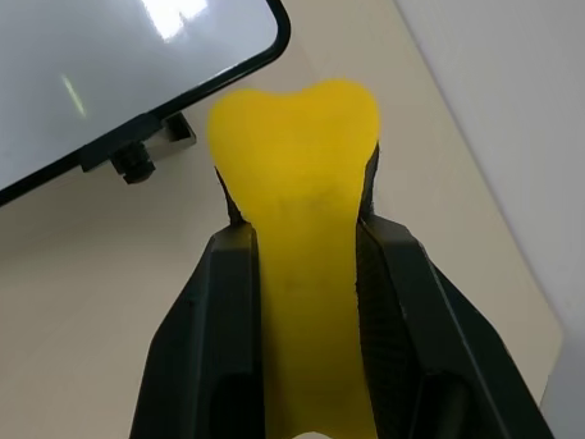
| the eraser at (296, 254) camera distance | 9 cm |
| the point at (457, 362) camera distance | 6 cm |
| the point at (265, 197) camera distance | 9 cm |
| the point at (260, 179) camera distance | 9 cm |
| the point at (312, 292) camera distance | 9 cm |
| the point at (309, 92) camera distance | 10 cm |
